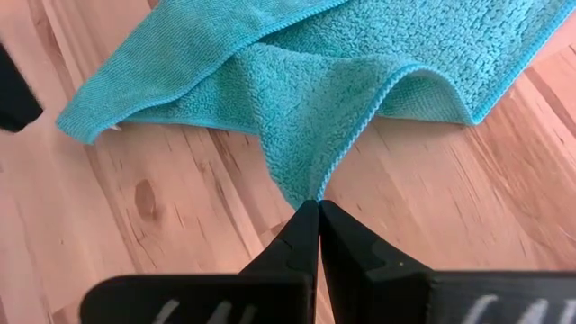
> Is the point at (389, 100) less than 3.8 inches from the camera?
No
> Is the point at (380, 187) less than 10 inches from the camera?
Yes
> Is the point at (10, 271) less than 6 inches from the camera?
No
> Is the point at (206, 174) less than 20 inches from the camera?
Yes
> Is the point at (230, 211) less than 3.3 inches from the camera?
No
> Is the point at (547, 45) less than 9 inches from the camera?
Yes
